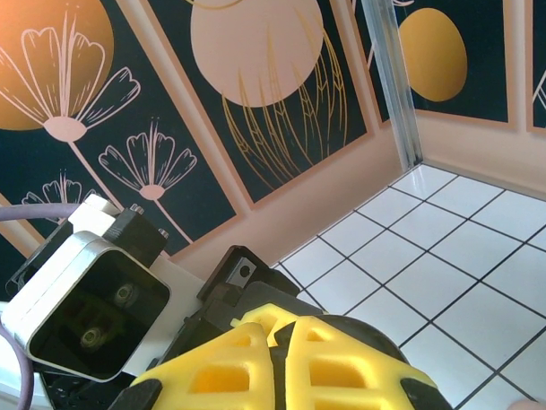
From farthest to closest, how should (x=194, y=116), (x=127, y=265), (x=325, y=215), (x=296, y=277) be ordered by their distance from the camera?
(x=325, y=215) > (x=296, y=277) > (x=194, y=116) > (x=127, y=265)

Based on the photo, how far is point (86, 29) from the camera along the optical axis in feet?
1.717

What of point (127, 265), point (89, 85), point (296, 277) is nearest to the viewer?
point (127, 265)

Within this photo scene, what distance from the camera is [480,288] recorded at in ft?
1.674

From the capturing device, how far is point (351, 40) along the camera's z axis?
0.714 m

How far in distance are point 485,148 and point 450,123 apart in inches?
3.37

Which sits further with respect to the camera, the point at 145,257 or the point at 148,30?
the point at 148,30

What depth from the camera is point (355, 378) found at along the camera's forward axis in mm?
70

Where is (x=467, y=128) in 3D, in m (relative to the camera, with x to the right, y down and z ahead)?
(0.382, -0.149, 0.694)

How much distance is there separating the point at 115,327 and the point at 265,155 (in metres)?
0.612

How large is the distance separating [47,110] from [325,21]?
1.669ft

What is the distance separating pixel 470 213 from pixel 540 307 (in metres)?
0.212

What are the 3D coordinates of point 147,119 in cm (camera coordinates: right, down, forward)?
(-21.4, -14.5, 60.3)

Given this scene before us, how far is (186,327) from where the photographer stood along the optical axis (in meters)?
0.162

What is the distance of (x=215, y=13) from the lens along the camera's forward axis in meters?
0.595

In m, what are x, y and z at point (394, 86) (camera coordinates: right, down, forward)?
(0.264, -0.257, 0.771)

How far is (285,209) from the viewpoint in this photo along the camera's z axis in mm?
779

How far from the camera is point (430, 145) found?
815 mm

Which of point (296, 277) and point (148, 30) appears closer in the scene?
point (148, 30)

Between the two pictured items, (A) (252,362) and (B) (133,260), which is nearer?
(A) (252,362)

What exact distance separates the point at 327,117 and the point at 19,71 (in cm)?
54.0

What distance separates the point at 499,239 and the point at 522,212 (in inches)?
2.93

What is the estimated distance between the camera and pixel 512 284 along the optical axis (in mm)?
494
